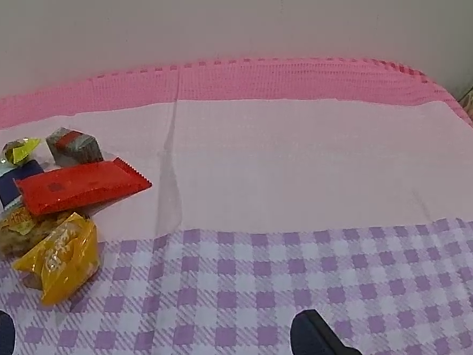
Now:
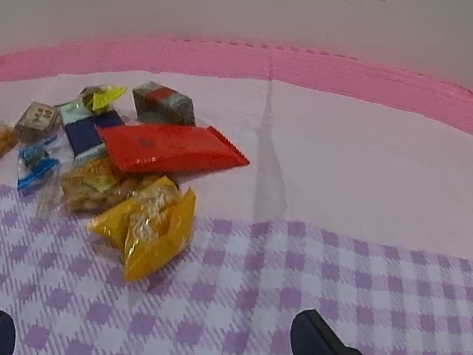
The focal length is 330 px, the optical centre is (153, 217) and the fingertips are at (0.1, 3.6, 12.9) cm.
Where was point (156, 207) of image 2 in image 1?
[61, 241]
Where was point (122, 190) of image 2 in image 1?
[41, 231]
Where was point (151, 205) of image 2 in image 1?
[59, 240]
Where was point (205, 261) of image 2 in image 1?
[114, 278]
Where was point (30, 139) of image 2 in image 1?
out of view
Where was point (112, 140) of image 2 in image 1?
[27, 190]
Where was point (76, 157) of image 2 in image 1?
[5, 209]
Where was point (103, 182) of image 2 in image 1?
[25, 226]
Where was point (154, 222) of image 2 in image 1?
[60, 254]
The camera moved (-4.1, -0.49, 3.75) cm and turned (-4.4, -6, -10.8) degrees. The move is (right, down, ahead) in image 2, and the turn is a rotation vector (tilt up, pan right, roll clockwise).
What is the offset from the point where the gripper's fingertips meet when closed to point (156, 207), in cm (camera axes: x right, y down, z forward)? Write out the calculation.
Match in image 1: (61, 241)
Lens distortion: small
Corrected for the turn = (61, 241) rotated by (4.4, 6, 10.8) degrees = (97, 201)
Shift in x = 97 - 156 = -59 px
Pixels from centre = 97 - 153 = -56 px
Depth = (focal length * move right - pixels from centre * move ahead) / shift = (330 * (-4.1) - (-56) * 3.75) / (-59) = (-1353 - (-210)) / (-59) = -1143 / (-59) = 19.4 cm
Right of the camera = (x - centre x) * depth / focal length = (156 - 153) * 19.4 / 330 = 0.2 cm
Down from the camera = (y - centre y) * depth / focal length = (207 - 217) * 19.4 / 330 = -0.6 cm
From the fingertips = (right, down, depth) - fingertips = (0.2, -0.6, 19.4) - (0.1, 3.6, 12.9) = (0.1, -4.2, 6.5) cm
Would closing now pinch that exact spot? no
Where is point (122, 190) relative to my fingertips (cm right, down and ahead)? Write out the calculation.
Match in image 1: (41, 231)
Lens distortion: too large to triangulate
Depth ~ 22.6 cm
Right of the camera = (x - centre x) * depth / focal length = (122 - 153) * 22.6 / 330 = -2.1 cm
Down from the camera = (y - centre y) * depth / focal length = (190 - 217) * 22.6 / 330 = -1.8 cm
From the fingertips = (right, down, depth) - fingertips = (-2.1, -1.8, 22.6) - (0.1, 3.6, 12.9) = (-2.2, -5.4, 9.7) cm
Would closing now pinch that exact spot? no
